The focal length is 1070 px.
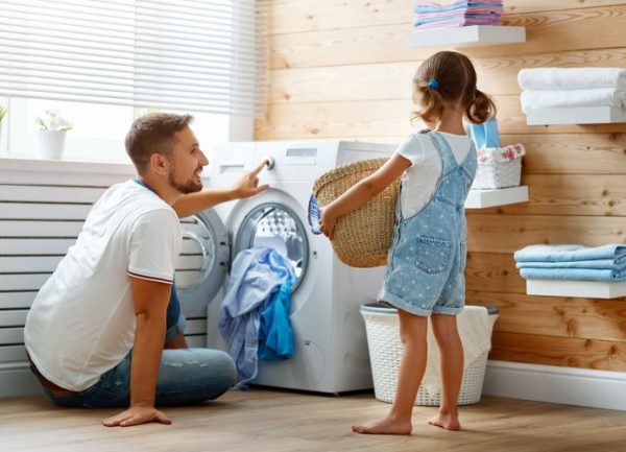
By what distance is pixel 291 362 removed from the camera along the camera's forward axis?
12.3 feet

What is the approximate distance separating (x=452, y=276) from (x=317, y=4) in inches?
66.4

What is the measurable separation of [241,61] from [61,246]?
123 centimetres

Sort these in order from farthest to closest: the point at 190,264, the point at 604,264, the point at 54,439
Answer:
1. the point at 190,264
2. the point at 604,264
3. the point at 54,439

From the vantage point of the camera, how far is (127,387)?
319cm

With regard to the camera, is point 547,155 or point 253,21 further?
point 253,21

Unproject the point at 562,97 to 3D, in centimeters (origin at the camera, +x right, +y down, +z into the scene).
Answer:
(78, -40, 335)

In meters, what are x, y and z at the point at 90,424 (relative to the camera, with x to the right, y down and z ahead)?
(-0.62, 0.55, 2.96)

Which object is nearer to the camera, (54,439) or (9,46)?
(54,439)

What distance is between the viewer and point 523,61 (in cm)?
369

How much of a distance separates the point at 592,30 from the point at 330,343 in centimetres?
136

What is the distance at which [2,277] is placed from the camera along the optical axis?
351 cm

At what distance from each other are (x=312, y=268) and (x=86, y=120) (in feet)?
3.84

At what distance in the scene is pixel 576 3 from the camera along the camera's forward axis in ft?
11.7

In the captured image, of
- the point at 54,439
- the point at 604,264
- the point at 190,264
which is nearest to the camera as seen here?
the point at 54,439

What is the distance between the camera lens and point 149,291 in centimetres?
297

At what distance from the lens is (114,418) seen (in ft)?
9.65

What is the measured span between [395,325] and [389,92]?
1026mm

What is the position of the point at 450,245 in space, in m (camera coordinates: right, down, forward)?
(0.38, 0.06, 2.97)

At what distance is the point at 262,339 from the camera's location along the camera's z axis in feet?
12.4

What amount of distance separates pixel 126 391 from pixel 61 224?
0.74 metres

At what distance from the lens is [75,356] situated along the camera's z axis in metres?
3.08

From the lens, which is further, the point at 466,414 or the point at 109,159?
the point at 109,159
